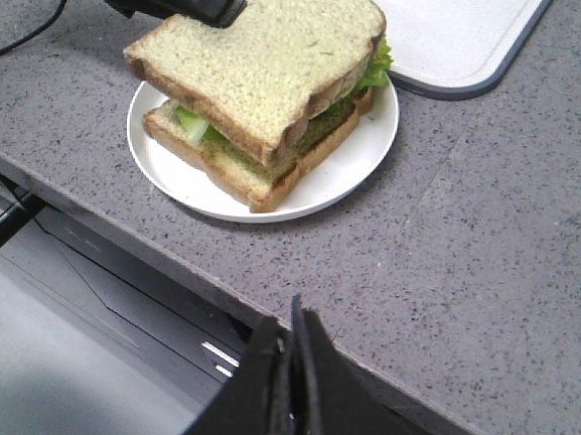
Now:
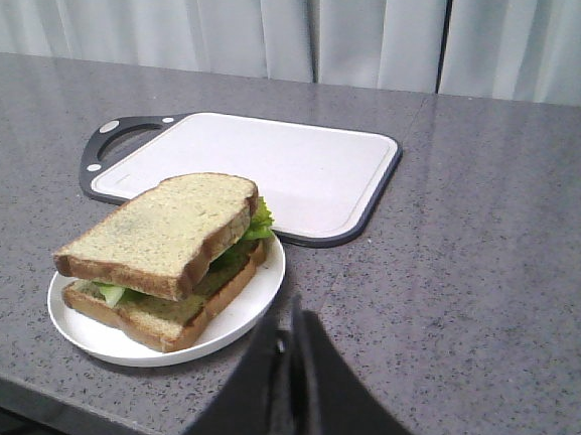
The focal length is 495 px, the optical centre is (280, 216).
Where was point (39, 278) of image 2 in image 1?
[117, 95]
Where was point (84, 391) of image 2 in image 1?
[165, 235]
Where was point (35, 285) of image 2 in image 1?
[113, 103]
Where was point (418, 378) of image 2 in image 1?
[538, 284]
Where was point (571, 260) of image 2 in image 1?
out of view
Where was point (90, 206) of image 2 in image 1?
hidden
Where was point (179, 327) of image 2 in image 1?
[268, 184]
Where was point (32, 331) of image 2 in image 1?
[112, 158]
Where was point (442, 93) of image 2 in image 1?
out of view
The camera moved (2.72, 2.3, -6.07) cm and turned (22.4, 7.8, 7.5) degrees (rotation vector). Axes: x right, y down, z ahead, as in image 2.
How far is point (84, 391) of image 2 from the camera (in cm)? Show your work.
Match in image 1: (165, 235)
Lens distortion: small
Corrected for the turn = (165, 235) rotated by (-22.4, -7.8, -7.5) degrees = (92, 471)
Parallax in y = 471 − 391 = 80 px
Pixels from centre = 471 − 216 = 255 px
Depth = (focal length × move down − pixels from centre × move ahead) / parallax = (495 × 2.3 − 255 × (-6.07)) / 80 = (1138.5 − (-1547.85)) / 80 = 2686.35 / 80 = 33.6 cm
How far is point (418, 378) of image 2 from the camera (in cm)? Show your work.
Match in image 1: (538, 284)
Lens distortion: small
Corrected for the turn = (538, 284) rotated by (-22.4, -7.8, -7.5) degrees = (503, 457)
Parallax in x = 503 − 418 = 85 px
Pixels from centre = 503 − 280 = 223 px
Depth = (focal length × move right − pixels from centre × move ahead) / parallax = (495 × 2.72 − 223 × (-6.07)) / 85 = (1346.4 − (-1353.61)) / 85 = 2700.01 / 85 = 31.8 cm
